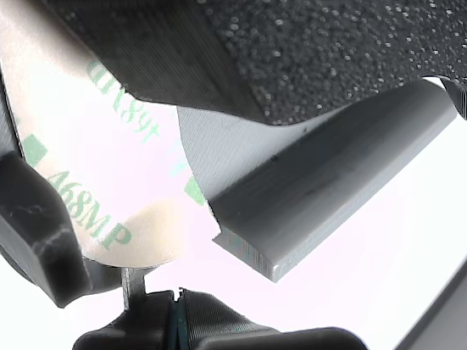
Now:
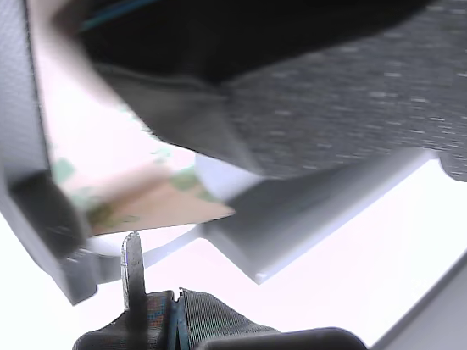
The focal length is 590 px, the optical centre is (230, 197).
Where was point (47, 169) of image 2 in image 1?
[16, 149]
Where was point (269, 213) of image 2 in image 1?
[273, 200]
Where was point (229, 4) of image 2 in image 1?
out of view
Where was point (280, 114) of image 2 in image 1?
[274, 26]
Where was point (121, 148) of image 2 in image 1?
[99, 125]
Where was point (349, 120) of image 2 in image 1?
[356, 34]
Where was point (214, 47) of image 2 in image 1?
out of view
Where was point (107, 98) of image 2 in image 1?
[77, 64]
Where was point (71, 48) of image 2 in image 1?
[32, 3]
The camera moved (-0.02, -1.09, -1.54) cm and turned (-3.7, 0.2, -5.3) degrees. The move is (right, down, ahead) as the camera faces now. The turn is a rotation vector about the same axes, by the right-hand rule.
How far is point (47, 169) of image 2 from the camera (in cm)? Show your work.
Same point in image 1: (16, 149)
Lens distortion: too large to triangulate
Depth by eye ≈ 10.0 cm
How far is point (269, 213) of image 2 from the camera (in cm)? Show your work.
Same point in image 1: (273, 200)
Lens distortion: small
Corrected for the turn = (273, 200) rotated by (3.7, -0.2, 5.3) degrees = (272, 166)
Parallax in y = 166 - 213 = -47 px
Pixels from centre = 166 - 197 = -31 px
Depth = (focal length * move down - pixels from centre * move ahead) / parallax = (590 * (-1.09) - (-31) * (-1.54)) / (-47) = (-643.1 - 47.74) / (-47) = -690.84 / (-47) = 14.7 cm
